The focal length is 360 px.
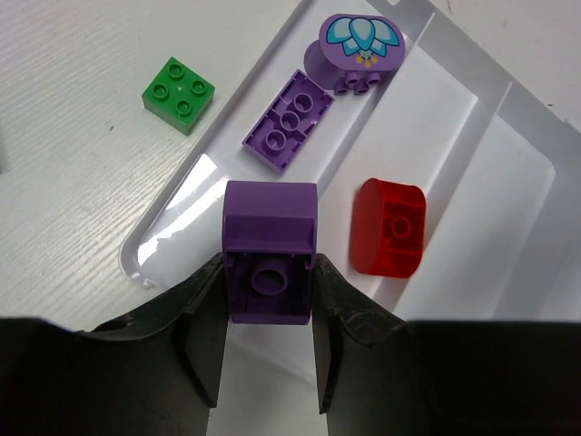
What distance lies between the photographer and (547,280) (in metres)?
0.265

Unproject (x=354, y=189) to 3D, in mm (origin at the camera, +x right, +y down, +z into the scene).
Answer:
(51, -23, 259)

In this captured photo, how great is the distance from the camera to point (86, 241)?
0.695ft

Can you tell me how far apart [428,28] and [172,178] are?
0.219 metres

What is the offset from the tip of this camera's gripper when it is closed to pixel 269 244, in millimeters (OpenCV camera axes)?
(0, -9, -29)

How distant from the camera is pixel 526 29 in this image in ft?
1.059

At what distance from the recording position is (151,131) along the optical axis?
226 mm

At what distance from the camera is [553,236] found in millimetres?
284

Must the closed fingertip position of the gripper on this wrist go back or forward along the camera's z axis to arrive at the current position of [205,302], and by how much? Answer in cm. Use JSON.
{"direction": "back", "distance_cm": 5.2}

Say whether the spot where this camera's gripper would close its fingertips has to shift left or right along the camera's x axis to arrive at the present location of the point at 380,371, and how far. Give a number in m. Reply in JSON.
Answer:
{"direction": "right", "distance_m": 0.019}

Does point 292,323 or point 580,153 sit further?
point 580,153

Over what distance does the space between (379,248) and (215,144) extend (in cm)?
12.3

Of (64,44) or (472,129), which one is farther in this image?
(472,129)

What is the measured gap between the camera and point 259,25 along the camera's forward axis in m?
0.251

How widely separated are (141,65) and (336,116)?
0.136m

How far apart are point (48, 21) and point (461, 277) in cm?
33.5

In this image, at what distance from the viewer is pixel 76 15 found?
0.714 feet

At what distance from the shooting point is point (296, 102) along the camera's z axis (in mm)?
235

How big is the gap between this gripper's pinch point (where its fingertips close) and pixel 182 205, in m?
0.100

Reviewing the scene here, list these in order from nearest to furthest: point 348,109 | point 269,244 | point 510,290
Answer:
point 269,244, point 348,109, point 510,290

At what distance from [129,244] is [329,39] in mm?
180

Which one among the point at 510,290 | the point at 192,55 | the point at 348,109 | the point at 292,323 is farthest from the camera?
the point at 510,290

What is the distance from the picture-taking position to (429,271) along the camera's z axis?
0.273 metres

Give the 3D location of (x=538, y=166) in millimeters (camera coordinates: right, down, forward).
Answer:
(224, -48, 309)

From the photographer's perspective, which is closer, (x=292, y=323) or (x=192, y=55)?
(x=292, y=323)

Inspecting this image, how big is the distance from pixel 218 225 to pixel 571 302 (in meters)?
0.317

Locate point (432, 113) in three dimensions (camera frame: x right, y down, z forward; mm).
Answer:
(119, -86, 283)
